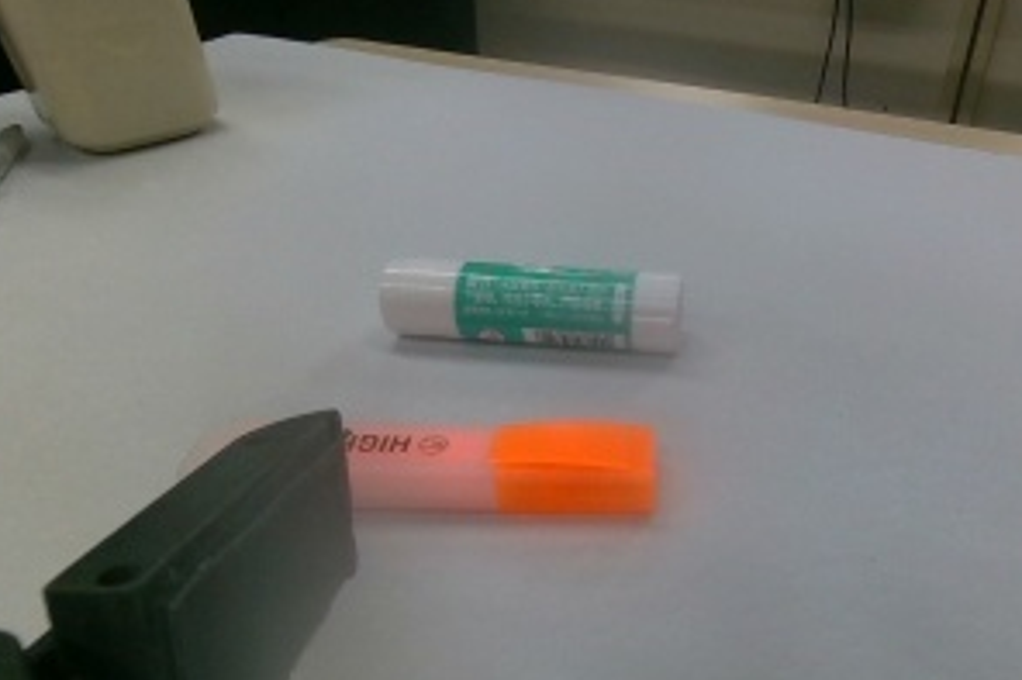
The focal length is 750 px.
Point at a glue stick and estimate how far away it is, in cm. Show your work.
Position in the image: (529, 305)
Edges: (380, 296), (680, 314)
Apparent size = √((680 − 380)² + (314 − 296)²) = 301 px
Physical size ≈ 9.6 cm
Depth = focal length × physical size / apparent size = 750 × 9.6 / 301 = 23.9 cm
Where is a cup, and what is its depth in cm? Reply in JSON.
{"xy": [105, 53], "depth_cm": 37.0}
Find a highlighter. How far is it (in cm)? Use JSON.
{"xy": [498, 471], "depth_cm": 18.3}
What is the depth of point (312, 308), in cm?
26.9
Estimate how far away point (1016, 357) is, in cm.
24.0
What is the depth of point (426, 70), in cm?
51.5
